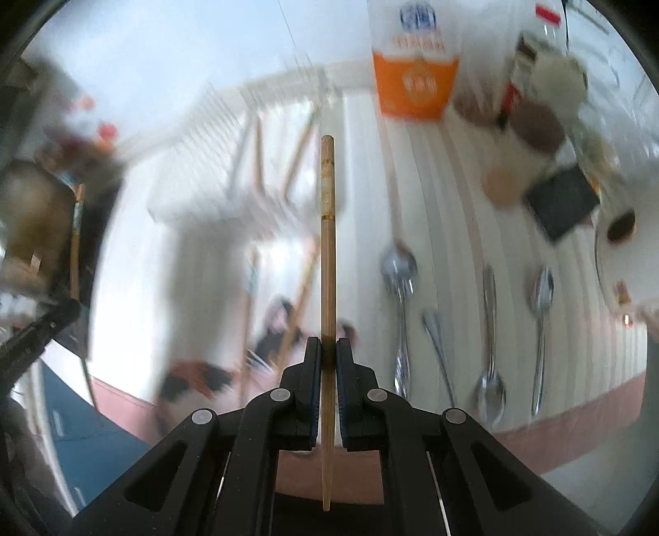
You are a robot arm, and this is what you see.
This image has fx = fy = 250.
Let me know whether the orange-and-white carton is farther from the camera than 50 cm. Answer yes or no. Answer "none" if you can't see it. No.
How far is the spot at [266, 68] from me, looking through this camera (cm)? 29.4 cm.
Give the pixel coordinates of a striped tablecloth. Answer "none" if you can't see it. [453, 231]
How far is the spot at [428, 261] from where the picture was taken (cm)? 23.8 cm.
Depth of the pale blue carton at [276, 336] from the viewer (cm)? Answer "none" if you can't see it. none
